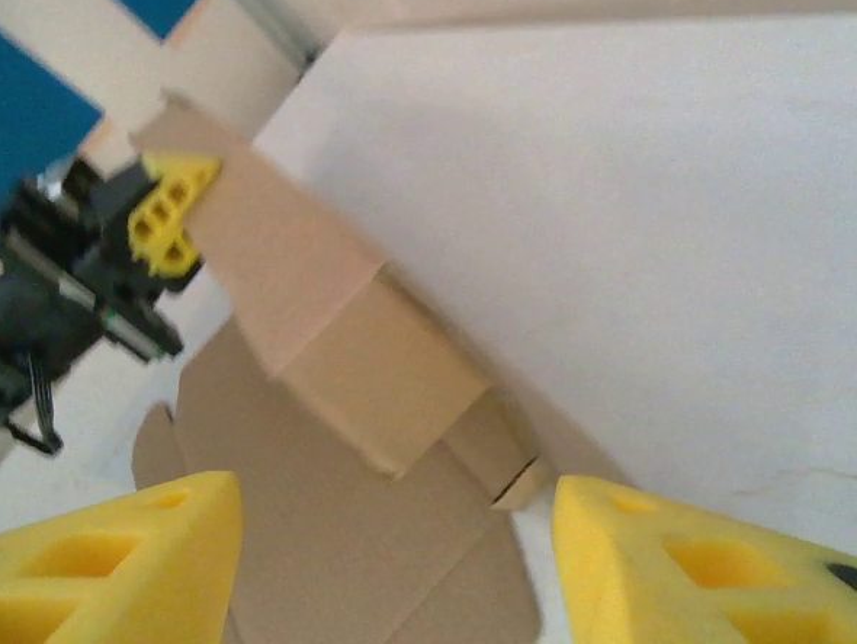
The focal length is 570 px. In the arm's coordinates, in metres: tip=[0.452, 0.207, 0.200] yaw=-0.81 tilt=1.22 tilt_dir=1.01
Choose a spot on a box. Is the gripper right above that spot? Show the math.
Box: pixel (363, 368)
Spot straight below the gripper: (668, 639)
Offset right in the image ≈ -0.045 m
Offset up in the image ≈ 0.065 m
Image right, in the arm's axes = (cos(yaw), sin(yaw)) = (cos(-0.81), sin(-0.81)) = (0.689, -0.724)
Image up, in the arm's axes = (-sin(yaw), cos(yaw)) = (0.724, 0.689)
Move = offset right * image right + offset up * image up = -0.045 * (0.689, -0.724) + 0.065 * (0.724, 0.689) = (0.016, 0.077) m
Goal = tip + move = (0.452, 0.207) + (0.016, 0.077) = (0.468, 0.284) m
Distance to move = sqrt(0.016^2 + 0.077^2) = 0.079 m
Lined up (within 0.02 m)? 0.079 >= 0.02, so no
